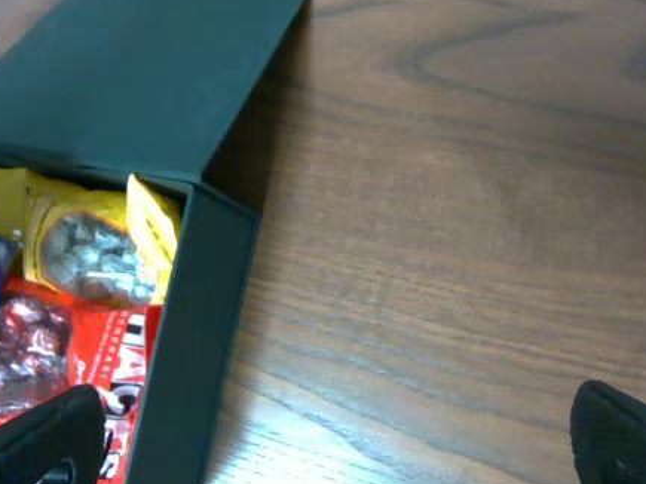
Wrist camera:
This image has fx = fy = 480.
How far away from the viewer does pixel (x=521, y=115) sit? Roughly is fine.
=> I'd estimate 0.28 m.
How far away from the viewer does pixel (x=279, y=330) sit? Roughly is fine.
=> I'd estimate 0.30 m.
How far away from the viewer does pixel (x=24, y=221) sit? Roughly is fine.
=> I'd estimate 0.29 m.
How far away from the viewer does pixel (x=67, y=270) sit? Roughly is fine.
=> I'd estimate 0.29 m.
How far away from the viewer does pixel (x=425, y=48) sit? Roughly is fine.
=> I'd estimate 0.31 m.
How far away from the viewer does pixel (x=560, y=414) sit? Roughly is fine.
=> I'd estimate 0.25 m.
